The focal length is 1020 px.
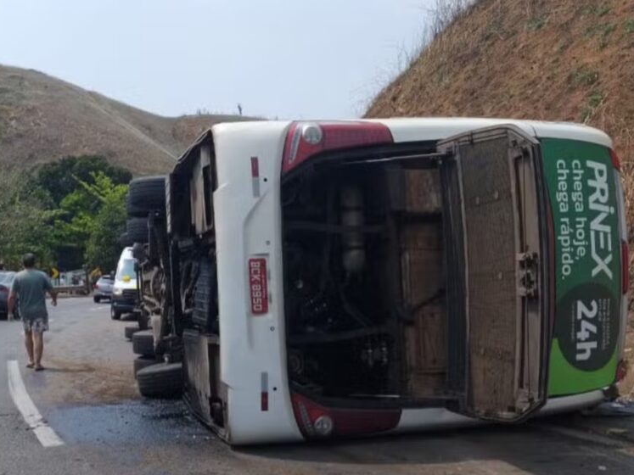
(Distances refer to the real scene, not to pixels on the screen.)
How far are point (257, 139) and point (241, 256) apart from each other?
811mm

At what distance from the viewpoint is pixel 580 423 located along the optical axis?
316 inches

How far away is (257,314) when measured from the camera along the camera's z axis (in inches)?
270

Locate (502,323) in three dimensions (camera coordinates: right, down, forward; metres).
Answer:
(1.18, 0.55, 6.48)

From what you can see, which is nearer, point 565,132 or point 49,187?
point 565,132

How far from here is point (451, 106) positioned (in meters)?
18.8

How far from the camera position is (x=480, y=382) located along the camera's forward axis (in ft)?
22.2

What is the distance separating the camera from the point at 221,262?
22.7 feet

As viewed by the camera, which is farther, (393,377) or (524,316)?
(393,377)

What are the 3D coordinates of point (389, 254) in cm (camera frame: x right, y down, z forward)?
(54, 13, 747)

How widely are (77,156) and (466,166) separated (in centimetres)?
6937

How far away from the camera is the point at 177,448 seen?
7668 millimetres

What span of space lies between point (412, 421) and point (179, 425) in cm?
238

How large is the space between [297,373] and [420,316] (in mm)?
980

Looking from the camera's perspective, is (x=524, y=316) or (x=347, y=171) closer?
(x=524, y=316)

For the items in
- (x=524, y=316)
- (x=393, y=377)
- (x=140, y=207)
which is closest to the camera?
(x=524, y=316)

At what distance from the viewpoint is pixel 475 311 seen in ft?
22.3

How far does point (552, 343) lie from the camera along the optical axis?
20.1 ft

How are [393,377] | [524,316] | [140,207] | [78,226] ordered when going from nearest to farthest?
[524,316]
[393,377]
[140,207]
[78,226]

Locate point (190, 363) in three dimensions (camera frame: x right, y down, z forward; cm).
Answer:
(-108, 108, 872)

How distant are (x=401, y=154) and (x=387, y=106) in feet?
49.2

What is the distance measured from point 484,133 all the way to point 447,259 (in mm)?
988

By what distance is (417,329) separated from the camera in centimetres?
736
